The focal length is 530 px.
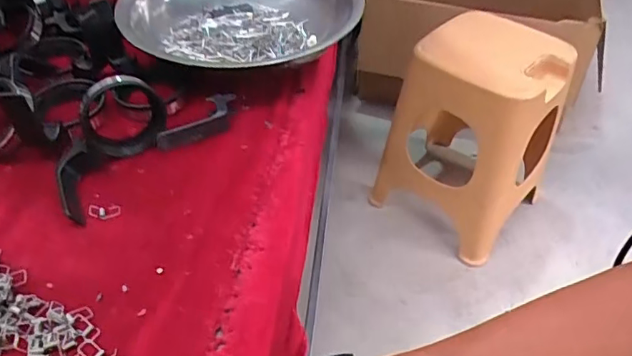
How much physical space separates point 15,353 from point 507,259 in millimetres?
1079

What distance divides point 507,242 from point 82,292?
1.049 metres

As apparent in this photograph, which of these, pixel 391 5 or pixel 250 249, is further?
pixel 391 5

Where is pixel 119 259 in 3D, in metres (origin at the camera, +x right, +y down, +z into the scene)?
(-0.150, 0.062, 0.404)

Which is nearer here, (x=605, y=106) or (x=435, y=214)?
(x=435, y=214)

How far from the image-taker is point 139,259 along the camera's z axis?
406mm

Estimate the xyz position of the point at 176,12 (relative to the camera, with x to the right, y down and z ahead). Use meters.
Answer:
(-0.159, -0.188, 0.603)

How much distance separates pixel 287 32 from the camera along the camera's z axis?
0.613 meters

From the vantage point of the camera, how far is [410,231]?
3.973 feet

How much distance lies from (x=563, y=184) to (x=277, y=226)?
1099 mm

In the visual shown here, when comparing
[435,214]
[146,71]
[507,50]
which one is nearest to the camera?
[146,71]

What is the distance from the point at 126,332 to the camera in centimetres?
36.3

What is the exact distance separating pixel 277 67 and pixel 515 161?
742 mm

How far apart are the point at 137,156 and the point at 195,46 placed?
16.5 centimetres

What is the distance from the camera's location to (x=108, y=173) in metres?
0.466

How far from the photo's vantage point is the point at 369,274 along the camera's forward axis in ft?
3.792

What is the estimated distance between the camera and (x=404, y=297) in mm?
1140

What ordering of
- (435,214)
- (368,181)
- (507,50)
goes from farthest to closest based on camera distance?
1. (368,181)
2. (435,214)
3. (507,50)

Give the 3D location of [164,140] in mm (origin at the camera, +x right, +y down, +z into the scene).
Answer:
(-138, -34, 483)

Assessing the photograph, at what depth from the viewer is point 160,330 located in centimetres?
36.6

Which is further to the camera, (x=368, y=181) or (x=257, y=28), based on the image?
(x=368, y=181)

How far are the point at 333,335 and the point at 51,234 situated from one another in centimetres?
78.0

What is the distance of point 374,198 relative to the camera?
1234mm
